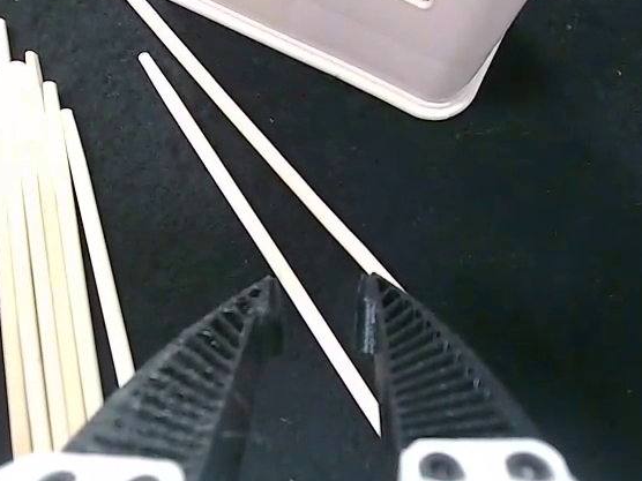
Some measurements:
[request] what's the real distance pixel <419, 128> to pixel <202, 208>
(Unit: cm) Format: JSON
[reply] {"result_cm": 8.9}
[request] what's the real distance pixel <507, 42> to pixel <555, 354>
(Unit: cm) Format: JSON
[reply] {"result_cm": 12.7}
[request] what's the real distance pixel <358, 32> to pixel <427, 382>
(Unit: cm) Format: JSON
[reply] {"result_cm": 12.9}
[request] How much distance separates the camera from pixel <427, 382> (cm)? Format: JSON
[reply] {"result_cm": 10.0}
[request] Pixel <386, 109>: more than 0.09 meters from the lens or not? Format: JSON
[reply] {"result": true}
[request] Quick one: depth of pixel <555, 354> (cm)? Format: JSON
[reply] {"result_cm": 18.5}
